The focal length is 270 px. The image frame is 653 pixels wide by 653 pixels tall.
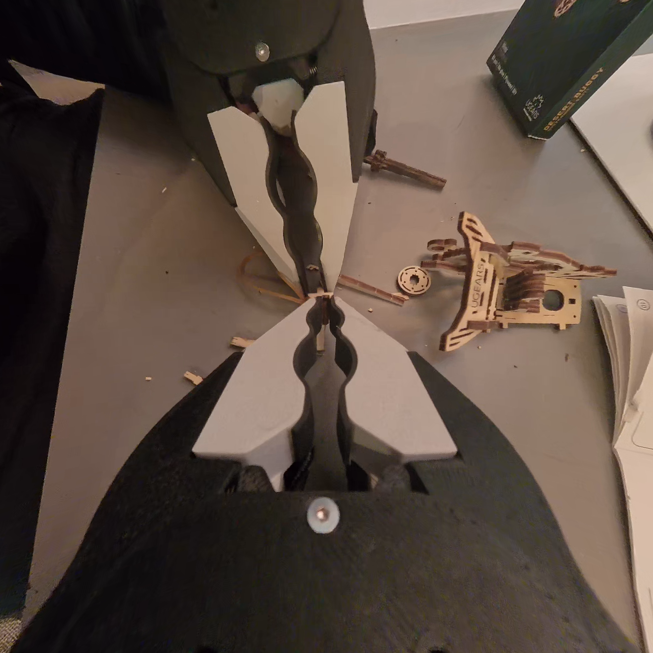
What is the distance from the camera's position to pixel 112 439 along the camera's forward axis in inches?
5.99

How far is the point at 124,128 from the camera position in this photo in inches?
9.48

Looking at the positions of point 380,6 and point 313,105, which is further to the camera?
point 380,6

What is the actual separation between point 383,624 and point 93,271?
24.2 centimetres

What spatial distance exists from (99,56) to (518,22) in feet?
1.079

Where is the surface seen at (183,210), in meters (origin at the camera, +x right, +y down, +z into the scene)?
(-0.108, -0.088, 0.207)

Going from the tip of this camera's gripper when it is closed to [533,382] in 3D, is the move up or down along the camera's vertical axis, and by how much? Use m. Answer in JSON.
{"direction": "down", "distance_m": 0.046}

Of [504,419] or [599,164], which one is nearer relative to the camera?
[504,419]

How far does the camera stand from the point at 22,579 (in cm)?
17.1

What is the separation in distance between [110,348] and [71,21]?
0.791ft

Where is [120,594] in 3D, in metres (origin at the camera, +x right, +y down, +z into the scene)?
(-0.030, 0.040, 0.041)

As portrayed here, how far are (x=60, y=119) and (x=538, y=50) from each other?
1.323 ft

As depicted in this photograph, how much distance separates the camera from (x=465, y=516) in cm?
5.0

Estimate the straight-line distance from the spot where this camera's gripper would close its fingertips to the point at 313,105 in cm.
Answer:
9.0

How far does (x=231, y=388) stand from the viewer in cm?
8.0

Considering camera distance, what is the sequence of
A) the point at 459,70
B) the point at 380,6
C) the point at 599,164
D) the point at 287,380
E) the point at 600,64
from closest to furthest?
1. the point at 287,380
2. the point at 600,64
3. the point at 599,164
4. the point at 459,70
5. the point at 380,6

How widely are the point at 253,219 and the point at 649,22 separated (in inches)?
9.74

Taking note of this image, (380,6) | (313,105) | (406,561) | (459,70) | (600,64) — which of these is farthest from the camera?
(380,6)

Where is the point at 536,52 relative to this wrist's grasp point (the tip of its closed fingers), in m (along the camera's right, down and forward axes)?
(0.152, -0.184, 0.047)

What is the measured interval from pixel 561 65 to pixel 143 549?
1.040 ft

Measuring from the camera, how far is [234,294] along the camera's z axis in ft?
0.594

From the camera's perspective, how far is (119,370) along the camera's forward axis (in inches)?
6.52

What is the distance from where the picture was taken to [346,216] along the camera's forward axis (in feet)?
0.477

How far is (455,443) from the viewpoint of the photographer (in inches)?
2.60

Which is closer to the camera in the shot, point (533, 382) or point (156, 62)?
point (533, 382)

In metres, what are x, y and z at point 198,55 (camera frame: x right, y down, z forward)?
(-0.054, -0.115, 0.116)

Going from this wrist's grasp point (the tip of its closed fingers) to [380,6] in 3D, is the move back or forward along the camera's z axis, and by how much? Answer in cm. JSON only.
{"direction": "forward", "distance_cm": 12.7}
